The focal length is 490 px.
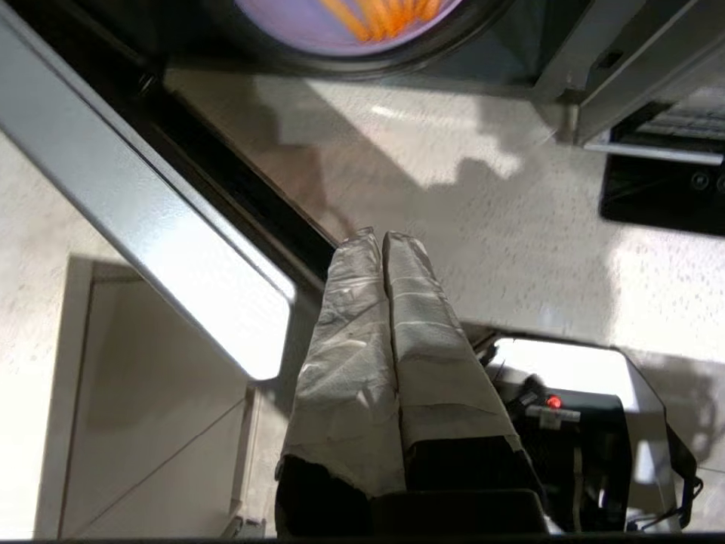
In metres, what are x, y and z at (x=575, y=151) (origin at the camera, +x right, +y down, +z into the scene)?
(0.172, -0.097, 0.410)

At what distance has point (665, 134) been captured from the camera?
0.366 metres

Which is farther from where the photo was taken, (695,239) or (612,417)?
(612,417)

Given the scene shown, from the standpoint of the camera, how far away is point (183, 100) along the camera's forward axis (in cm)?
43.6

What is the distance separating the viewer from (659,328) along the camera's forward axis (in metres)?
0.409

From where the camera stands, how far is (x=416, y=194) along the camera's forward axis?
1.378ft

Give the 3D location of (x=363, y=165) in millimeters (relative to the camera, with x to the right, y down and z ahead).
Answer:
(1, -91, 423)

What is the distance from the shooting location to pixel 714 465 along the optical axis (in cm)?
115.9

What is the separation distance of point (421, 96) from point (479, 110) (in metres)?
0.049

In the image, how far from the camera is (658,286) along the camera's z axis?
0.408 m

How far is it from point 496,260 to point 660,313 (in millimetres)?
135

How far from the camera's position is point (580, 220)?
1.348ft

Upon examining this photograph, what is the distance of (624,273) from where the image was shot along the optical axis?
0.410 m

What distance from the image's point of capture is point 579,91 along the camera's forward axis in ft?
1.228

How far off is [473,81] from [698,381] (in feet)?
3.567

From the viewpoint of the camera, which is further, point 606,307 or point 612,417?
point 612,417

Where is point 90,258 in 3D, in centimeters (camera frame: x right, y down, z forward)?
(-28.2, -1.4, 49.7)

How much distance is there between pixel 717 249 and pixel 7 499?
70.8 cm

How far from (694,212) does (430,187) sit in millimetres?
205

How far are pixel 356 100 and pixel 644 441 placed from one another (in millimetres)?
899
